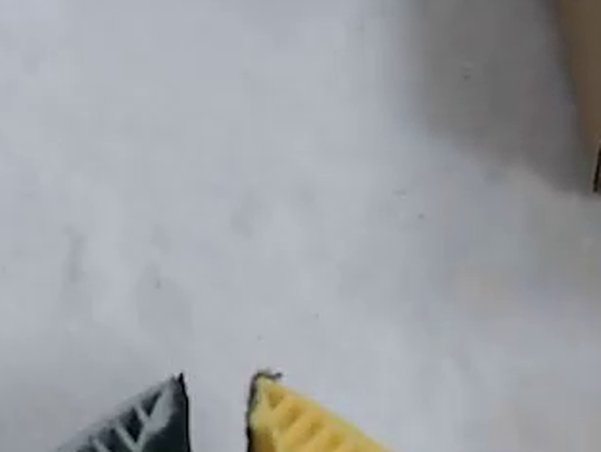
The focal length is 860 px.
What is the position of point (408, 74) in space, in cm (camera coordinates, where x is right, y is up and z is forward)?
(2.5, 3.6, 20.6)

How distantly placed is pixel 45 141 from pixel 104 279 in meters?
0.040

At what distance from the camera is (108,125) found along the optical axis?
204 mm

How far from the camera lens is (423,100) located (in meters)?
0.203

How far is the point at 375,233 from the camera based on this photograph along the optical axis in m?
0.189

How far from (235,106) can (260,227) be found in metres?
0.032

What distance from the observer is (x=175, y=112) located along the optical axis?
0.204m

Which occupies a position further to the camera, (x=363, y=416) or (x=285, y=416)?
(x=363, y=416)

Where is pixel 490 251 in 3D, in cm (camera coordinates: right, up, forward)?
(4.0, -0.5, 18.6)

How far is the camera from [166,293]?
7.27 inches

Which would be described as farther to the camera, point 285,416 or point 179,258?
point 179,258

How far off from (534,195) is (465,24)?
0.047 m

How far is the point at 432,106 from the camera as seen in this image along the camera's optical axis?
0.202 m

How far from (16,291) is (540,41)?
13.3cm

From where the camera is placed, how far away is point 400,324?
0.590ft

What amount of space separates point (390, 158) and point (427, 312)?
0.121 feet

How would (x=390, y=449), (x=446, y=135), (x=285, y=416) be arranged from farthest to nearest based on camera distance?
(x=446, y=135) → (x=390, y=449) → (x=285, y=416)

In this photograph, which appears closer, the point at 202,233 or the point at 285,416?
the point at 285,416

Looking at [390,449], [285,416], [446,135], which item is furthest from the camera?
[446,135]

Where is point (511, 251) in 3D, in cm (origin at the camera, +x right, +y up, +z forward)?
(4.4, -0.5, 18.6)

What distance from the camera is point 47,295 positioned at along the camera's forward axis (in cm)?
18.6

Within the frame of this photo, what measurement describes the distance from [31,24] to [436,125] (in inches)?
4.14

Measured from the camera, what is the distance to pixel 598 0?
7.20 inches
